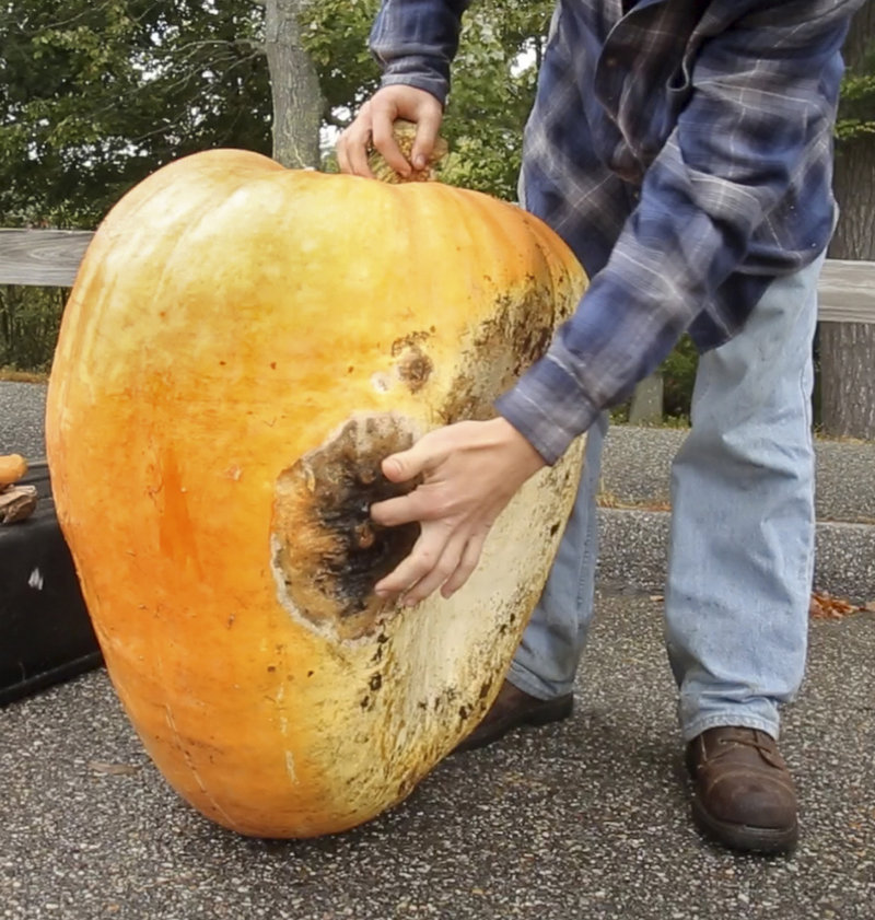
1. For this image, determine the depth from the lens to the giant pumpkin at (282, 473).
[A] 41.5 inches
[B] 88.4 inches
B
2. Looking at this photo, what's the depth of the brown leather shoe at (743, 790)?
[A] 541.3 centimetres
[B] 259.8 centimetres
B
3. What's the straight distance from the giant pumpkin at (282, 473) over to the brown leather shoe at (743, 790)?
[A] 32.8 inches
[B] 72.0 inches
A
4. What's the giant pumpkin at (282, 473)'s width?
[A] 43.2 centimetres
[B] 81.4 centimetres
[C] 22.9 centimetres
B
